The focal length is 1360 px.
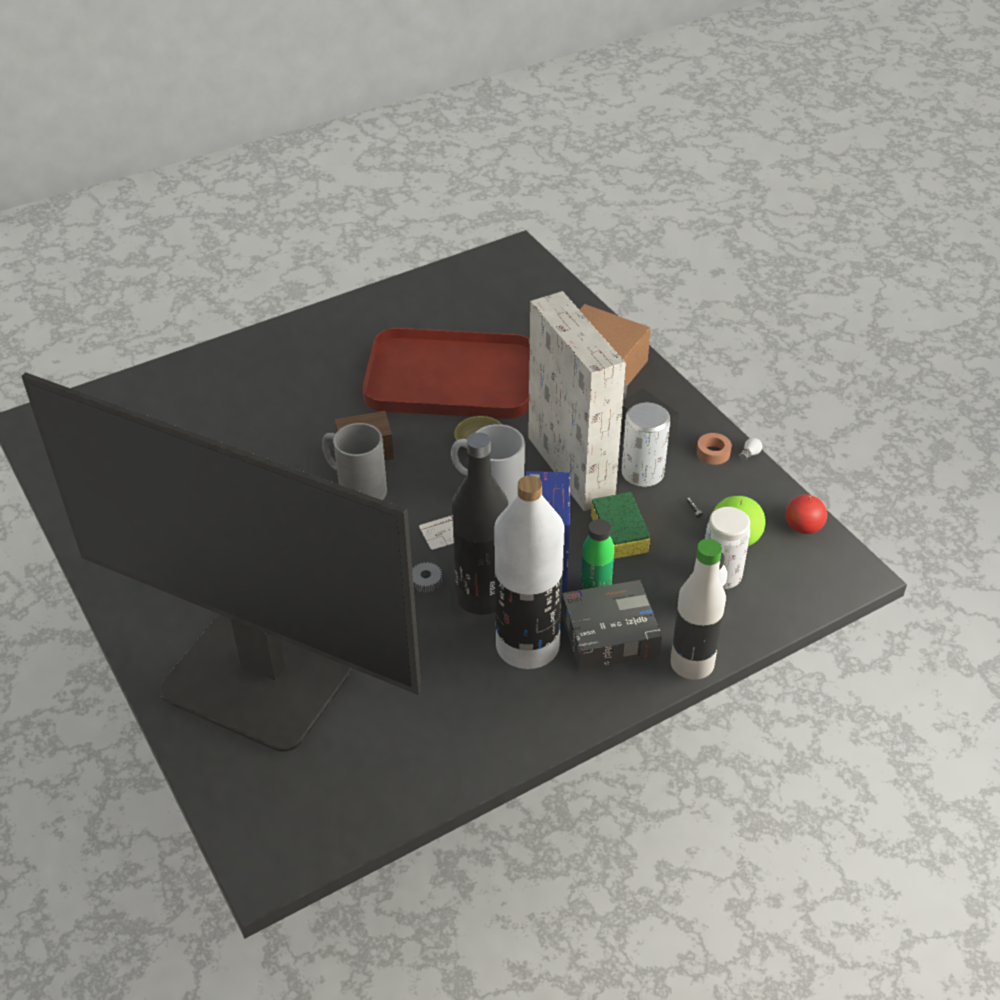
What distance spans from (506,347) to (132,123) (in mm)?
2032

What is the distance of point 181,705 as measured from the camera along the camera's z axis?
1806 mm

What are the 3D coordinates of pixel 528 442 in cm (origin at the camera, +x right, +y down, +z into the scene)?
(4.6, -9.2, 217.8)

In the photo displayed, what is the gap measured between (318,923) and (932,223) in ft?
8.45

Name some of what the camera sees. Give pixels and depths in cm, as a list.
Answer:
- bulb (751,448): 213.4 cm

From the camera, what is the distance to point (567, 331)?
194.0 cm

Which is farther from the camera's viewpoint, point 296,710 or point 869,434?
point 869,434

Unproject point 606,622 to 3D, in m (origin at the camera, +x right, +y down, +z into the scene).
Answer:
(0.146, 0.167, 1.858)

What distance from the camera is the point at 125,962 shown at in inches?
89.05

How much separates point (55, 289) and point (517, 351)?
69.21 inches

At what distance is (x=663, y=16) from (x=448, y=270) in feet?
8.11

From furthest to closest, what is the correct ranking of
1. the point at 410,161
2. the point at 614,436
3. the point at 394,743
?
the point at 410,161, the point at 614,436, the point at 394,743

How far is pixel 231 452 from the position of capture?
1515 millimetres

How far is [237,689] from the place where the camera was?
1.82m

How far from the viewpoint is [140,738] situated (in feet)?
8.46

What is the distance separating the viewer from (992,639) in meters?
2.73

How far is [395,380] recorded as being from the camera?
7.490ft

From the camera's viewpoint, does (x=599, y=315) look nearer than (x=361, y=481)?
No
